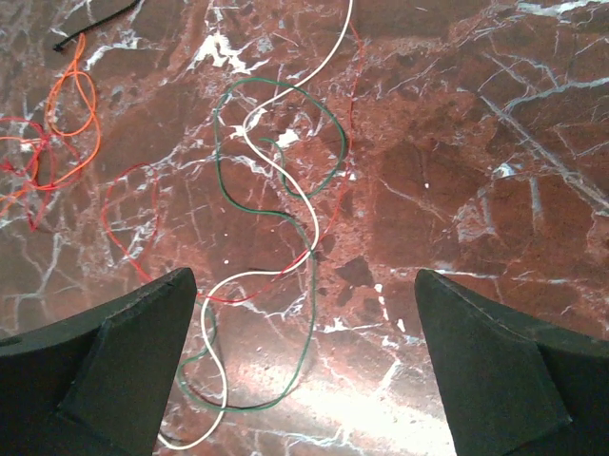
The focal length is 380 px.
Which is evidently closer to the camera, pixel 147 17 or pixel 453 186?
pixel 453 186

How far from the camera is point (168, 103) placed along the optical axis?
38.3cm

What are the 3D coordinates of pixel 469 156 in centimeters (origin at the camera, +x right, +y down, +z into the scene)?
(11.4, -5.2, 26.1)

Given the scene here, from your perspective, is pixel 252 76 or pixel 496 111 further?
pixel 252 76

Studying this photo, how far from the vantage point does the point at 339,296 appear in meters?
0.293

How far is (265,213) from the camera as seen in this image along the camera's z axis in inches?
12.82

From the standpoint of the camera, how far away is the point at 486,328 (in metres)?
0.088

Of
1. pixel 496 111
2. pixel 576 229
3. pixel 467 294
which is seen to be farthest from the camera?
pixel 496 111

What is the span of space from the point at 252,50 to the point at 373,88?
5.00 inches

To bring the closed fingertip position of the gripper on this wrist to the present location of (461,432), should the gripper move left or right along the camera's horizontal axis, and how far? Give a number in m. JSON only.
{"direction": "right", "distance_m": 0.049}

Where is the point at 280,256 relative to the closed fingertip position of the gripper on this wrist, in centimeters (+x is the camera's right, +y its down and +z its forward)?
(-1.7, 0.3, 16.8)

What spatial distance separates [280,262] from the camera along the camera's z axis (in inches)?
12.47

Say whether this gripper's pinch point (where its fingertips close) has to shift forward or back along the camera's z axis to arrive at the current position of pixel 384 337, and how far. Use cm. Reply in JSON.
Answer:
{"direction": "forward", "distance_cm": 12.7}

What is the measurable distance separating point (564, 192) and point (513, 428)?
210 millimetres

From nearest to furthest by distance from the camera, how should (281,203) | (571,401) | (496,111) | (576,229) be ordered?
(571,401) < (576,229) < (496,111) < (281,203)

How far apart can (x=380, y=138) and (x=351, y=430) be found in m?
0.225

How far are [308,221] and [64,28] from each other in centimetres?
42.4

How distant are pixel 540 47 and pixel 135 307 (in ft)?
0.946

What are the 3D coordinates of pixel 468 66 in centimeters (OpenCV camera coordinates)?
(11.6, -11.7, 26.5)

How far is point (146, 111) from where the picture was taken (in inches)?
15.58

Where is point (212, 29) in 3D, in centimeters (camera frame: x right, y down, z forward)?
(-9.3, -19.9, 36.5)

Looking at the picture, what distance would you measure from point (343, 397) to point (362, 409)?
1.6 cm

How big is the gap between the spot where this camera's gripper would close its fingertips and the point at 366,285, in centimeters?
14.7

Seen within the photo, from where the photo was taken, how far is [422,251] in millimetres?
269

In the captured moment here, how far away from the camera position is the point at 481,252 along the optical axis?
25.3 centimetres

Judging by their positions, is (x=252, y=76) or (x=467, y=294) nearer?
(x=467, y=294)

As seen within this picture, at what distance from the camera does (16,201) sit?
0.482 meters
